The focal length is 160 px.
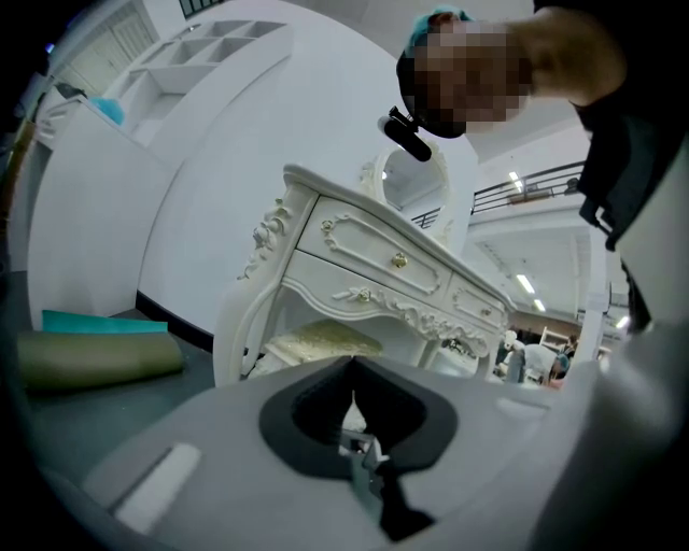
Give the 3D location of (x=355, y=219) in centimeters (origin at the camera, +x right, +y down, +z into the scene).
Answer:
(1.6, -10.7, 29.5)

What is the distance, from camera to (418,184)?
0.842 meters

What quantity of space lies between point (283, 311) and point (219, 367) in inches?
16.72

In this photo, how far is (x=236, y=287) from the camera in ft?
0.858

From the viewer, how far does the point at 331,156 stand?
0.670 m

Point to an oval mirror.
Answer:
(416, 182)

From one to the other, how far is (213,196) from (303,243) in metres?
0.637

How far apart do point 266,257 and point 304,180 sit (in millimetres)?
161

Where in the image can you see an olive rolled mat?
(92, 358)

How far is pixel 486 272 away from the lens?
4.205m

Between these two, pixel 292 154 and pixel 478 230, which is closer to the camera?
pixel 292 154

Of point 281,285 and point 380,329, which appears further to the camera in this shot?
point 380,329

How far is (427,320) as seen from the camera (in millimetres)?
389

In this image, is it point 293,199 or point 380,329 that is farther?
point 380,329

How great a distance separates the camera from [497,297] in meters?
0.447

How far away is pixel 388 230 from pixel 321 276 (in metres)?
0.162

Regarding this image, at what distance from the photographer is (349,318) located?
0.313 metres

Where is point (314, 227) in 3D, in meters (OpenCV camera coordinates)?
(-0.061, -0.091, 0.295)

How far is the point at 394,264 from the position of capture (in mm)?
328
